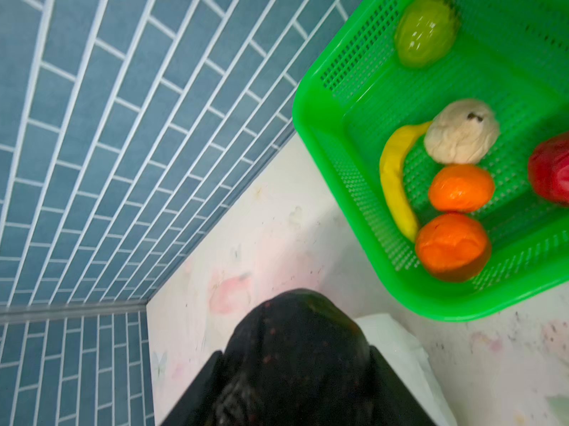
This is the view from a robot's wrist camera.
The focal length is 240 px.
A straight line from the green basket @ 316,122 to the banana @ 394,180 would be 6.2 in long.
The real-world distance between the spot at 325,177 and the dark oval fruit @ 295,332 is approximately 10.7 in.
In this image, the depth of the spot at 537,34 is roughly 9.6 in.
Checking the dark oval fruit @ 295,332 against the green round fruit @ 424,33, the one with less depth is the dark oval fruit.
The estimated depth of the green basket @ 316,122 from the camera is 15.9 in.
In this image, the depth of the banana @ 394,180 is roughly 12.9 in.
